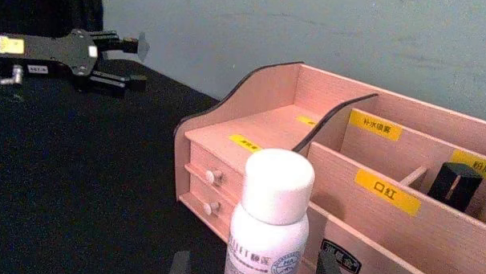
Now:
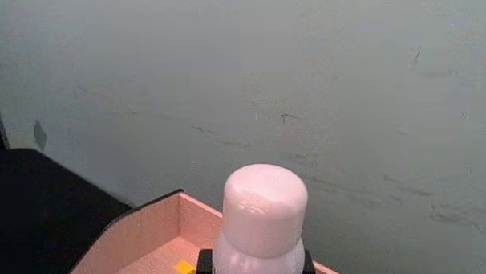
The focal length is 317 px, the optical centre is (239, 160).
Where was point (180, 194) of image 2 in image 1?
[302, 65]
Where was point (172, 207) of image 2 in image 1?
[294, 75]
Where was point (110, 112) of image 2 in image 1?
[221, 15]
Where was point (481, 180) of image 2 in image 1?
out of view
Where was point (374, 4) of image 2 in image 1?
out of view
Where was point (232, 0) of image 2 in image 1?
out of view
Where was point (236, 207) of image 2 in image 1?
moved
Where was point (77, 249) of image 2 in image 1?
hidden
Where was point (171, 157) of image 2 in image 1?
[277, 53]
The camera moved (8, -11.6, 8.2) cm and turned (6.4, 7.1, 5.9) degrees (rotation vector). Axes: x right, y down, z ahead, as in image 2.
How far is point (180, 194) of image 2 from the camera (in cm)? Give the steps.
Match in image 1: (302, 65)
Lens distortion: small
Without the rotation = (302, 65) rotated by (-6.4, -7.1, -5.9) degrees = (253, 100)
Parallax in y = 100 − 194 = -94 px
Pixels from centre = 100 − 160 = -60 px
Depth = (focal length × move down − pixels from centre × move ahead) ÷ parallax = (317 × (-11.6) − (-60) × 8.2) ÷ (-94) = (-3677.2 − (-492)) ÷ (-94) = -3185.2 ÷ (-94) = 33.9 cm
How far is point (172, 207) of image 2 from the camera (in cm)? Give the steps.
Match in image 1: (294, 75)
Lens distortion: small
Without the rotation = (294, 75) rotated by (-6.4, -7.1, -5.9) degrees = (247, 110)
Parallax in y = 110 − 207 = -97 px
Pixels from centre = 110 − 160 = -50 px
Depth = (focal length × move down − pixels from centre × move ahead) ÷ parallax = (317 × (-11.6) − (-50) × 8.2) ÷ (-97) = (-3677.2 − (-410)) ÷ (-97) = -3267.2 ÷ (-97) = 33.7 cm
